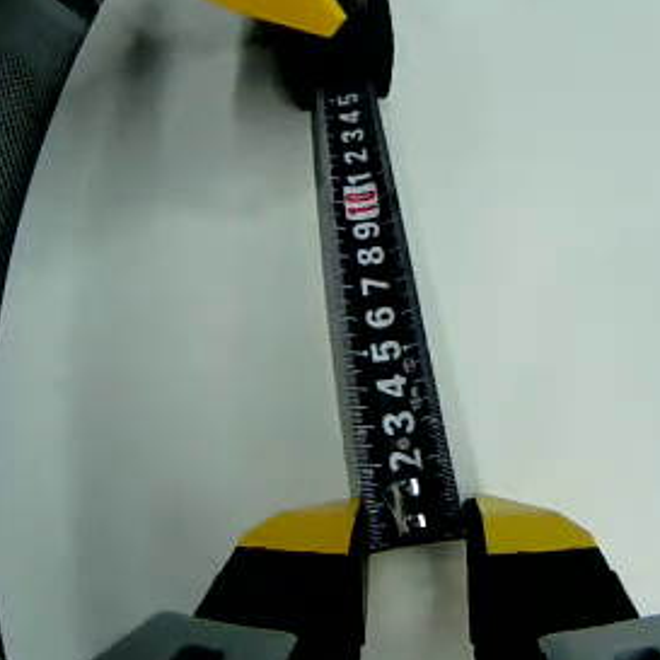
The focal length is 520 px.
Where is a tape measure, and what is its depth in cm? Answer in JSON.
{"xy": [390, 402], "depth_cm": 12.7}
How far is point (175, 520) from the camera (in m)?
0.125
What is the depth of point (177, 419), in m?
0.140
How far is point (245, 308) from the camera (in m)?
0.157
